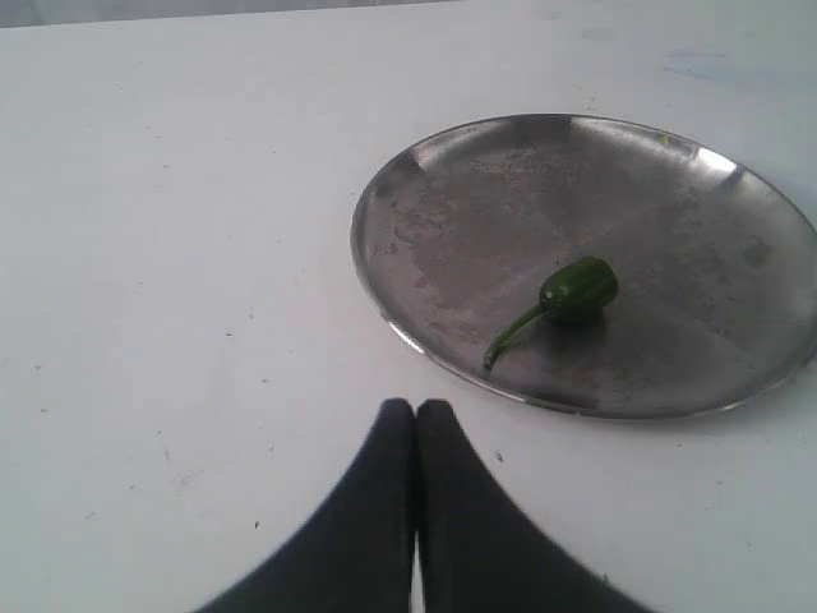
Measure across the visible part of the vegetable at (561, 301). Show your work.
Physical size ~ 6.5 cm
Edge pixels: (501, 332), (615, 275)
Size in pixels = sqrt((615 - 501)**2 + (332 - 275)**2) = 127 px
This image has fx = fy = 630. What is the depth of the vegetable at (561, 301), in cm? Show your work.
Depth = focal length * physical size / size in pixels = 630 * 6.5 / 127 = 32.2 cm
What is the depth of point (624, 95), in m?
0.500
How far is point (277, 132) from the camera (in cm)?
47.6
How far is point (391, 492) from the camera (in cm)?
8.3
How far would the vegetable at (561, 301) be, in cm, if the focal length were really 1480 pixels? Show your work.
Depth = focal length * physical size / size in pixels = 1480 * 6.5 / 127 = 75.7 cm
